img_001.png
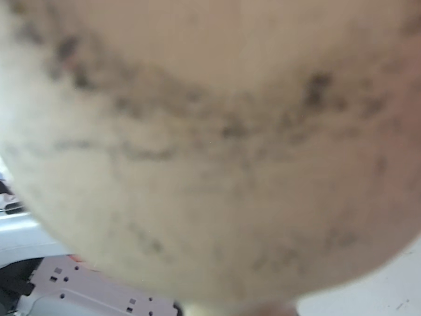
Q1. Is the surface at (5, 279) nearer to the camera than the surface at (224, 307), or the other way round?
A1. The surface at (224, 307).

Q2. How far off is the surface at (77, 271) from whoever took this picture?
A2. Around 442 mm.

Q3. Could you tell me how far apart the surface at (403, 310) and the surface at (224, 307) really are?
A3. Around 362 mm.

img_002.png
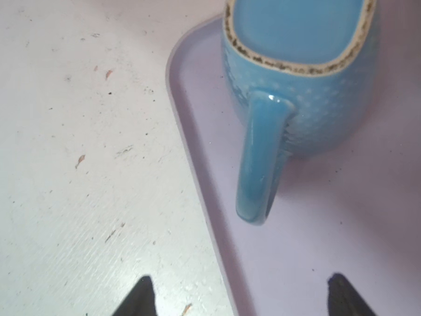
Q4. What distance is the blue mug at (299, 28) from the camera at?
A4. Around 99 mm.

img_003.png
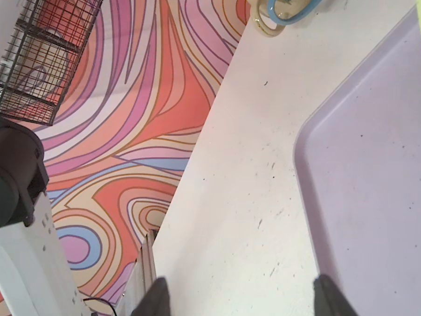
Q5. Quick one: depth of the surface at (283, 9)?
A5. Around 388 mm.

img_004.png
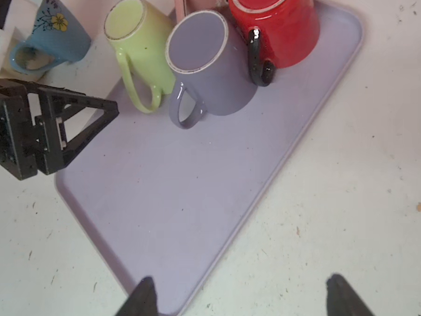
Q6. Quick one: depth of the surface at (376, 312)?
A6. Around 267 mm.

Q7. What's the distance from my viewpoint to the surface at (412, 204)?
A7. Around 271 mm.

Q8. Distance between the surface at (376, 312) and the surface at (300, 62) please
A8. Around 241 mm.

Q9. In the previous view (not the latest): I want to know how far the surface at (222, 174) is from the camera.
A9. Around 497 mm.

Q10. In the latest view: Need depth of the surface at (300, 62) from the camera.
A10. Around 349 mm.

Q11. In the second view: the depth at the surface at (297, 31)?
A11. Around 99 mm.

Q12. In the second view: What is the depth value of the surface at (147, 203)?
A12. Around 223 mm.

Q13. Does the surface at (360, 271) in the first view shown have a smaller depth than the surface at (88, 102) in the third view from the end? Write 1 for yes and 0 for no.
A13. 1

